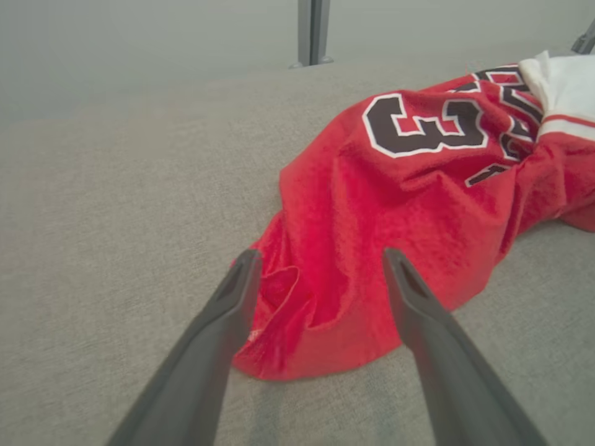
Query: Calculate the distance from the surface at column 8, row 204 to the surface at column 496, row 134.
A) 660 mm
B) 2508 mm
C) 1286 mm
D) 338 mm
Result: D
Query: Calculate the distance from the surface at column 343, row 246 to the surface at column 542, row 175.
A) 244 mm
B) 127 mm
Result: B
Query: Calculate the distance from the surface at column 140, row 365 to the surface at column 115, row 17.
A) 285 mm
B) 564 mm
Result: B
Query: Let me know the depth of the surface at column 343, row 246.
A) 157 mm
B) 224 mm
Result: A
